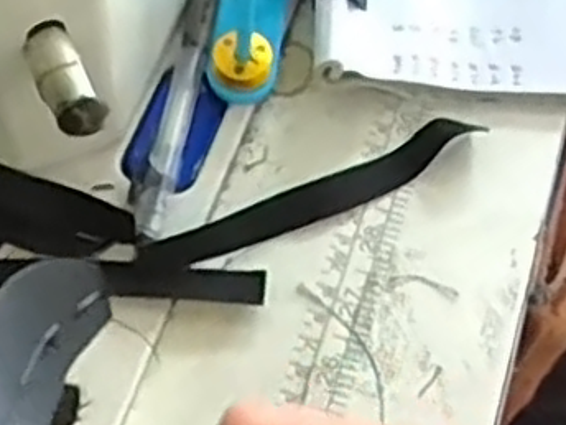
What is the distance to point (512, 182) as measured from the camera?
0.368 metres

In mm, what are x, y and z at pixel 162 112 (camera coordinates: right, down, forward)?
(-45, -37, 374)

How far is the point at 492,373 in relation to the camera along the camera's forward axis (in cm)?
33.0

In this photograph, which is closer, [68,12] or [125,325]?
[68,12]

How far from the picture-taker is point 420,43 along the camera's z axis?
1.253 ft

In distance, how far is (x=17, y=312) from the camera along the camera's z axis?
22.9cm

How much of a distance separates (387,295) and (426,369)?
0.029 meters

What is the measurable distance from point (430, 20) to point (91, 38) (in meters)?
0.143

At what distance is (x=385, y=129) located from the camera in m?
0.379

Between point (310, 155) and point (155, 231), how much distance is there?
6.7 cm

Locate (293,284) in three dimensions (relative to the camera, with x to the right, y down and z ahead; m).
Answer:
(0.004, 0.025, 0.350)

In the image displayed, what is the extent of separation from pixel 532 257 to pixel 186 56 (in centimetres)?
14.9

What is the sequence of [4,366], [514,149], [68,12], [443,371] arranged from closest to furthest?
1. [4,366]
2. [68,12]
3. [443,371]
4. [514,149]

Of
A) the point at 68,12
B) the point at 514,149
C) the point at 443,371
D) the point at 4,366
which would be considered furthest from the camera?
the point at 514,149

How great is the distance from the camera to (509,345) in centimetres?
33.7

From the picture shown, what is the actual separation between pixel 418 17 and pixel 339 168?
68 millimetres

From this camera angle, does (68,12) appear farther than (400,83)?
No

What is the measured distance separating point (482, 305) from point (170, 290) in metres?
0.107

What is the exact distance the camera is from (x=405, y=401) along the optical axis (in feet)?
1.081

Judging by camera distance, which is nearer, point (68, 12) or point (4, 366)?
point (4, 366)

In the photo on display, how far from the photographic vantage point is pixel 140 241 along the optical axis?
34.7 cm

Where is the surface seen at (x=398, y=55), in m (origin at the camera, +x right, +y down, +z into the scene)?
(0.044, -0.060, 0.379)

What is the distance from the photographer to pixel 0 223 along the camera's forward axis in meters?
0.351
